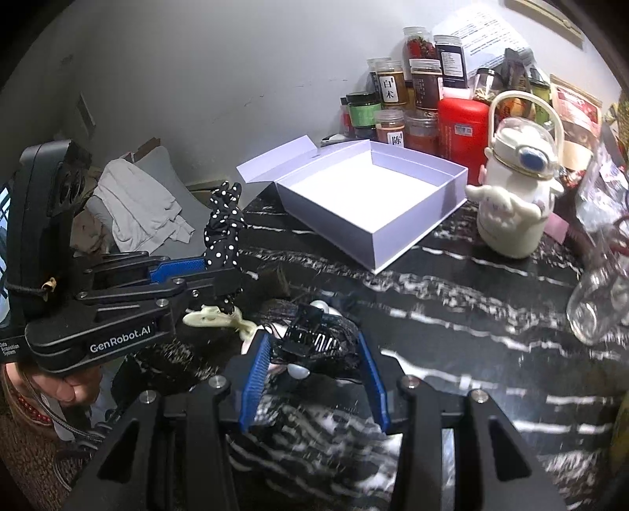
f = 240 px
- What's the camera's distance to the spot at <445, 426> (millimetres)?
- 60 millimetres
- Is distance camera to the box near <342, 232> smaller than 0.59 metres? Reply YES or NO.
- YES
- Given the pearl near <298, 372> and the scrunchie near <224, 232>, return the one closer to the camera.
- the pearl
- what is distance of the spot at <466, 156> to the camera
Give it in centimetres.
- 30.3 centimetres
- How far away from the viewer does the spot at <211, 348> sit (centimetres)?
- 25.8 centimetres
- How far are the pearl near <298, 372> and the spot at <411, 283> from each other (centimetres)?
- 17.6 centimetres
